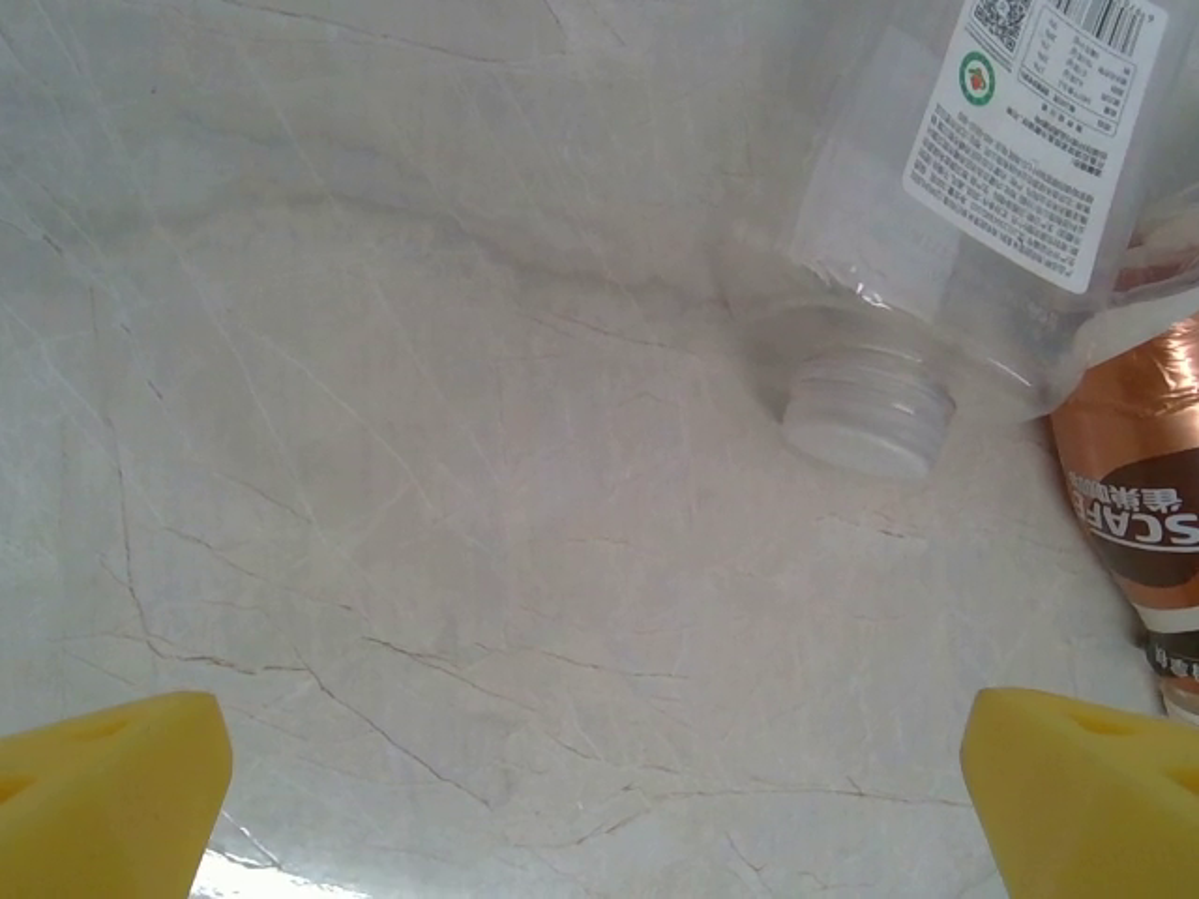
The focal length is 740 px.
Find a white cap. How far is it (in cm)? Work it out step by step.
Position in the image: (868, 412)
Edges: (792, 390), (946, 431)
Span in pixels = sqrt((946 - 792)^2 + (431 - 390)^2) = 159 px
True span ≈ 4.0 cm
Depth = focal length * true span / span in pixels = 740 * 4.0 / 159 = 18.6 cm
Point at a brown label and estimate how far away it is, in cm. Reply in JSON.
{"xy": [1138, 514], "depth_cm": 21.2}
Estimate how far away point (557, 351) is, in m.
0.199
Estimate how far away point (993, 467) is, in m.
0.239
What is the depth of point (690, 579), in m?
0.209
